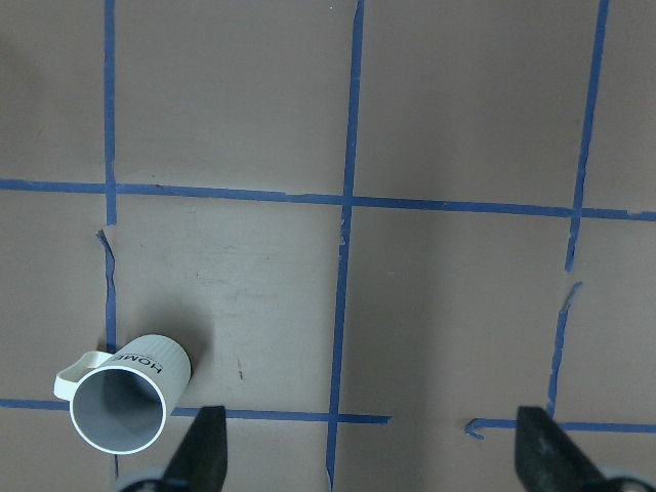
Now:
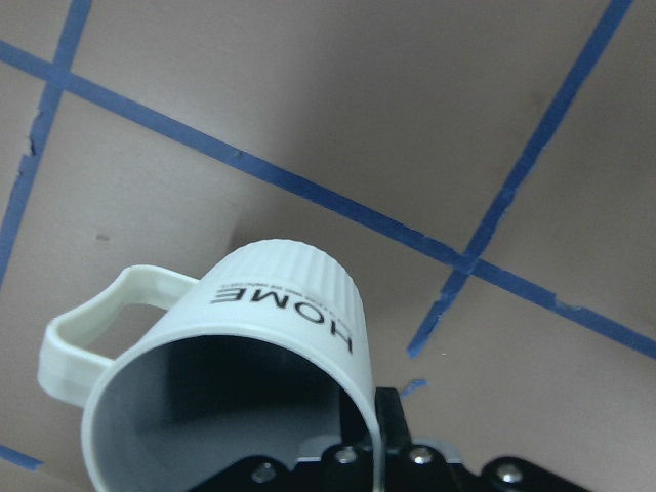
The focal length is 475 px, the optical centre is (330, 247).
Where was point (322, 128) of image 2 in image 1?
[483, 176]
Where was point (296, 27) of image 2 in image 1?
[456, 135]
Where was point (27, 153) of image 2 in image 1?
[342, 245]
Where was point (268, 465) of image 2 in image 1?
on the gripper
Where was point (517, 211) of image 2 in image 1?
[590, 177]
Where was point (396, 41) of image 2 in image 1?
[503, 123]
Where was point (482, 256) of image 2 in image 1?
[583, 206]
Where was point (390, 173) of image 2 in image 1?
[523, 184]
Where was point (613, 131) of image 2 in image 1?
[619, 123]
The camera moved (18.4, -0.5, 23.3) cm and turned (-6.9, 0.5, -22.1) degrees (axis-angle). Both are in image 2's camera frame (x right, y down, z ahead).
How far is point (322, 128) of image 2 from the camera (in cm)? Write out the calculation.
In image 1: (483, 176)
Lens distortion: small
Without the rotation = (483, 176) rotated by (6.9, -0.5, 22.1) degrees = (508, 182)
Shift in x = 508 - 322 = 186 px
Pixels from centre = 508 - 330 = 178 px
Depth = (focal length * move right - pixels from centre * move ahead) / shift = (475 * 18.4 - 178 * 23.3) / 186 = (8740 - 4147.4) / 186 = 4592.6 / 186 = 24.7 cm
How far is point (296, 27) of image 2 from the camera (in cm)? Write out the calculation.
In image 1: (456, 135)
Lens distortion: small
Without the rotation = (456, 135) rotated by (6.9, -0.5, 22.1) degrees = (500, 132)
Shift in x = 500 - 296 = 204 px
Pixels from centre = 500 - 330 = 170 px
Depth = (focal length * move right - pixels from centre * move ahead) / shift = (475 * 18.4 - 170 * 23.3) / 204 = (8740 - 3961) / 204 = 4779 / 204 = 23.4 cm
